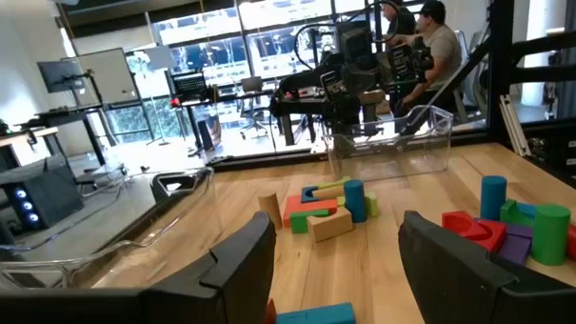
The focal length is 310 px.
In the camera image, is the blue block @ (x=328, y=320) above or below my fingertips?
below
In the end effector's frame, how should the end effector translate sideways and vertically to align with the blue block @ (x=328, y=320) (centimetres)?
right by 0.8 centimetres, down by 16.1 centimetres
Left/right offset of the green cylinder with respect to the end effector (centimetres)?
right by 23.0 centimetres
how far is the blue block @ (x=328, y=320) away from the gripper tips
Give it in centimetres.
19.9 centimetres
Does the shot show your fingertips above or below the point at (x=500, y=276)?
above
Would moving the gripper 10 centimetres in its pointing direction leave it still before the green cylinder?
yes
